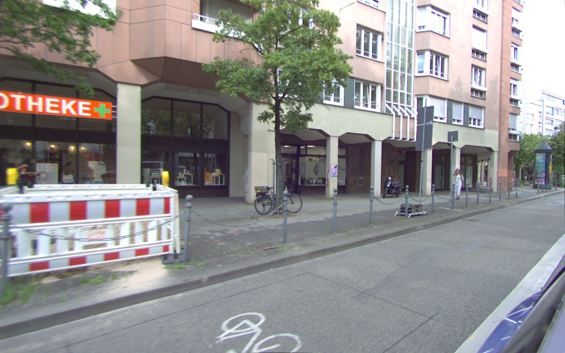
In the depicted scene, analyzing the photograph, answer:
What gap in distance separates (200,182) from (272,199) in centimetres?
554

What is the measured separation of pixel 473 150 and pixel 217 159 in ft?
68.0

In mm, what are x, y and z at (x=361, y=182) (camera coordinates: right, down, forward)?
(5358, 598, 18841)

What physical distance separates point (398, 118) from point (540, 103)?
291 ft

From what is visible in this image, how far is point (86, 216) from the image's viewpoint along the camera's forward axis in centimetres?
396

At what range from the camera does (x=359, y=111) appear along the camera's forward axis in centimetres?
1534

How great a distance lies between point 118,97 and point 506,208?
54.8 feet

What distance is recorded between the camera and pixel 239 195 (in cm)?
1485

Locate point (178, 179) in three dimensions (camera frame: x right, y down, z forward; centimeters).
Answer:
(-479, 28, 1399)

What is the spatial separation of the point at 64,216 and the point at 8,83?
1181 centimetres

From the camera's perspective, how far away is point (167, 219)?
8.19 metres

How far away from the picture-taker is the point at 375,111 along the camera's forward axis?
15887 millimetres

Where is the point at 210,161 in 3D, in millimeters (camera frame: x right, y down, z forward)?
(-3425, -592, 14684)

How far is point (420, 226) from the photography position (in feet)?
27.2

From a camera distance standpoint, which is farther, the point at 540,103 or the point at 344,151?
the point at 540,103

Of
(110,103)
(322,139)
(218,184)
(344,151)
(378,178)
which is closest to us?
(110,103)

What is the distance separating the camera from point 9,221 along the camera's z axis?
11.6 ft

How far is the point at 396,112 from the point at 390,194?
185 inches

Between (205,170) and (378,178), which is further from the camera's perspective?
(378,178)

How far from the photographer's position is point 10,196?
4342 mm

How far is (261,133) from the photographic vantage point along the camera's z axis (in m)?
12.4

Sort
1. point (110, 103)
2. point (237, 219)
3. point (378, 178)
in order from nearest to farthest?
1. point (237, 219)
2. point (110, 103)
3. point (378, 178)

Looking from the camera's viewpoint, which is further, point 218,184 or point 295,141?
point 295,141
